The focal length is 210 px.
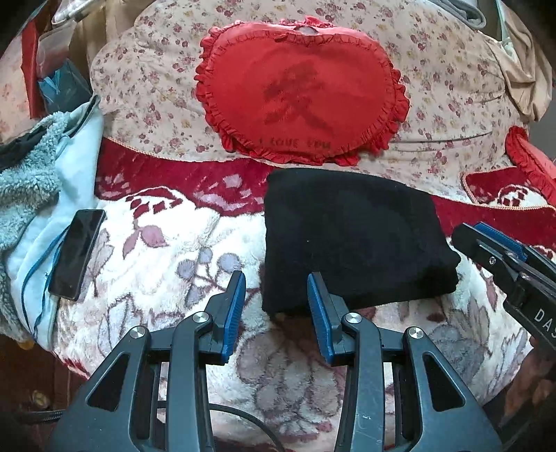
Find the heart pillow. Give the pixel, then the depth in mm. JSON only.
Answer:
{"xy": [298, 93], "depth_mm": 317}

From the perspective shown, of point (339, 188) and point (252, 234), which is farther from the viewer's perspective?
point (252, 234)

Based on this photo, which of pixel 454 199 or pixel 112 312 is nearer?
pixel 112 312

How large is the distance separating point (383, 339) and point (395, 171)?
0.472m

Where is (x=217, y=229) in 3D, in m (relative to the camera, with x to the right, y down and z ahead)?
(-0.068, 0.002, 0.247)

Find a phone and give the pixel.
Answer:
[76, 253]

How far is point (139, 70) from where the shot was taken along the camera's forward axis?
0.399m

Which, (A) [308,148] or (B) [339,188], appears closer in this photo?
(B) [339,188]

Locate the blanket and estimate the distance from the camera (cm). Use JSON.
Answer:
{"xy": [166, 250], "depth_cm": 23.0}

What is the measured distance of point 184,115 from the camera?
0.444 meters

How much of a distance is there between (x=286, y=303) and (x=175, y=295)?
0.113 meters

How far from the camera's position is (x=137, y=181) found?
339 mm

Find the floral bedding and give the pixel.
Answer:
(451, 80)

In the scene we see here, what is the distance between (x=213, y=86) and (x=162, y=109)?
0.679 feet

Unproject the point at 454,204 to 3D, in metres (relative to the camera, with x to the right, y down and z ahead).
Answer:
(0.340, -0.044, 0.300)

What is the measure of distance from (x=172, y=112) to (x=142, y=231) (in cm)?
36.1

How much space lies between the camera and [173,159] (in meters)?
0.428

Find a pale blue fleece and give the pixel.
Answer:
(41, 194)

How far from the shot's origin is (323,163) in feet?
1.402

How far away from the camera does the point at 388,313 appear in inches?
7.42

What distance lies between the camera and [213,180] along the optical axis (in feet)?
1.001

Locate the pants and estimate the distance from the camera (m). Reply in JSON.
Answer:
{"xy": [351, 239], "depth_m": 0.186}

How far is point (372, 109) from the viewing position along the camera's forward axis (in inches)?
12.92
